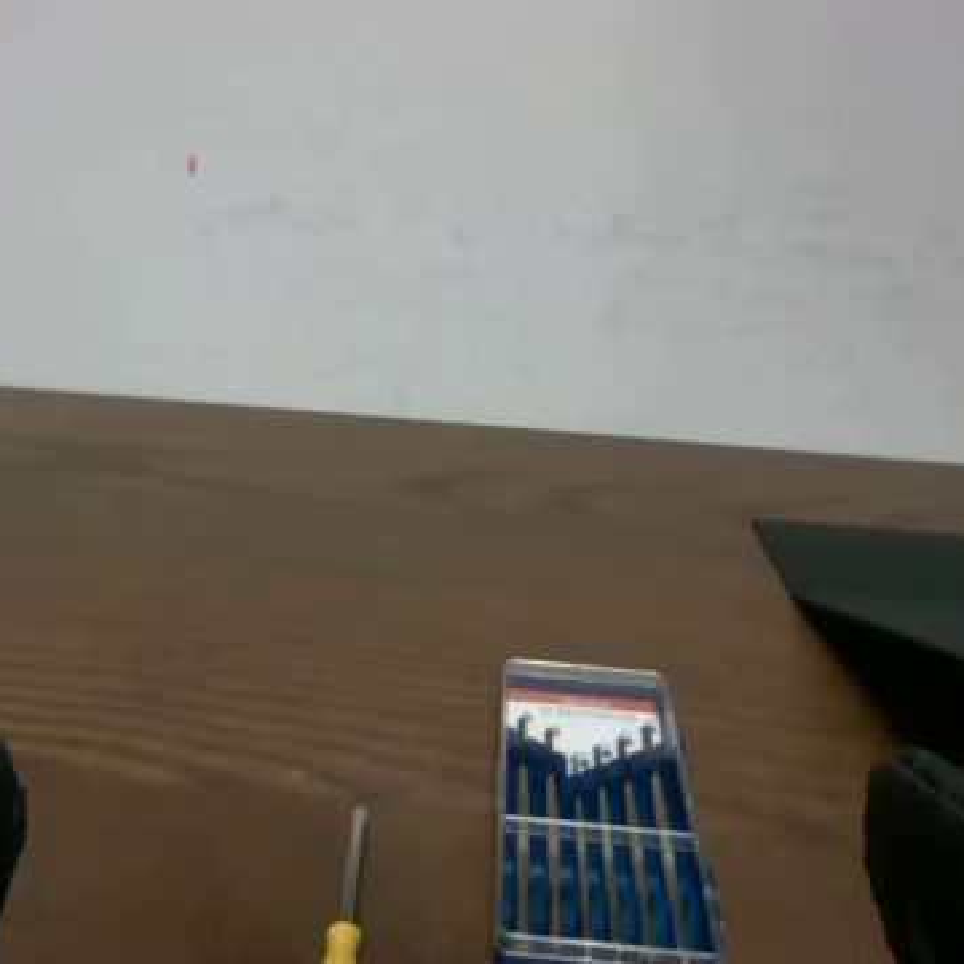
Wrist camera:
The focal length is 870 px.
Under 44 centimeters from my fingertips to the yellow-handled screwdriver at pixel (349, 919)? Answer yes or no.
Yes
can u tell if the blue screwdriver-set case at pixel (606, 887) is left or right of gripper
right
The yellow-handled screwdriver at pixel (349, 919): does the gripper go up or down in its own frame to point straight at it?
down
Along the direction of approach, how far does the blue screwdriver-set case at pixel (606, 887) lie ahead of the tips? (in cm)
12.3
